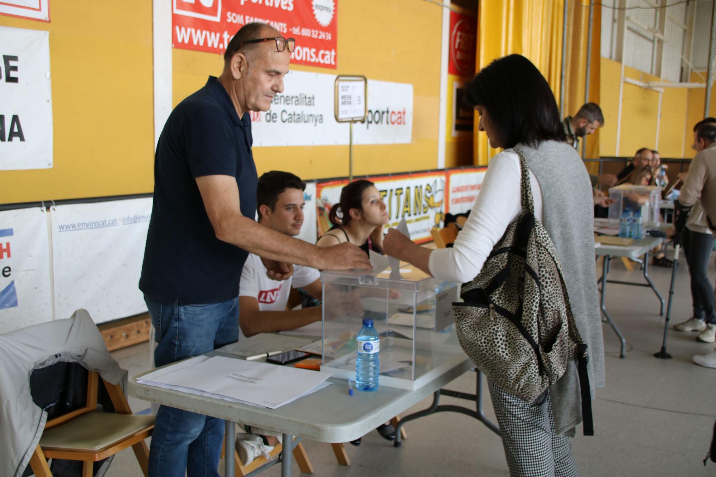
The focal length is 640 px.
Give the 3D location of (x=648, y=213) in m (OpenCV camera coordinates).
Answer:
(2.29, -0.20, 5.06)

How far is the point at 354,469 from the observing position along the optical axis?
8.85 feet

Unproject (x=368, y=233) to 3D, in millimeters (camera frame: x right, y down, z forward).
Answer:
(55, -25, 3465)

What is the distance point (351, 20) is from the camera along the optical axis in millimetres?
6473

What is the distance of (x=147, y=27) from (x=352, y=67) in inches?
99.8

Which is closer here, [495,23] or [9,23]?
[9,23]

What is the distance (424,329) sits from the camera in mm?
1749

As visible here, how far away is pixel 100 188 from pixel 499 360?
134 inches

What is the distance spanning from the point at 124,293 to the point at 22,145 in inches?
42.7

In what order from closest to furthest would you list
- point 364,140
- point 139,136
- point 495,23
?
point 139,136 → point 364,140 → point 495,23

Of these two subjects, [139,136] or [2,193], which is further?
[139,136]

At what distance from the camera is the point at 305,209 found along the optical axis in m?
5.31

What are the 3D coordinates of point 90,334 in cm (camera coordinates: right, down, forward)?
(-87, 31, 209)

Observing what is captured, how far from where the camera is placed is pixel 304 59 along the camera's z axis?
5852 millimetres

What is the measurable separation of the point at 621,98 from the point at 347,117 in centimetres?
804

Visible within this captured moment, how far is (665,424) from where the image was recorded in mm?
3217

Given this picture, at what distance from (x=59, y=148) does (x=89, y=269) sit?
78cm

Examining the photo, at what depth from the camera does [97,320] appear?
13.2ft

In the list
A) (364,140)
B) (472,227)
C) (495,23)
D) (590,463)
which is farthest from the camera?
(495,23)

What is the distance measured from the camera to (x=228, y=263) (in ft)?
6.27

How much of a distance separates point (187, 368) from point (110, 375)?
531 mm

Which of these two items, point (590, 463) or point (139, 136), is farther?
point (139, 136)

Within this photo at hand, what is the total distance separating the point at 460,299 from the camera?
2.23m
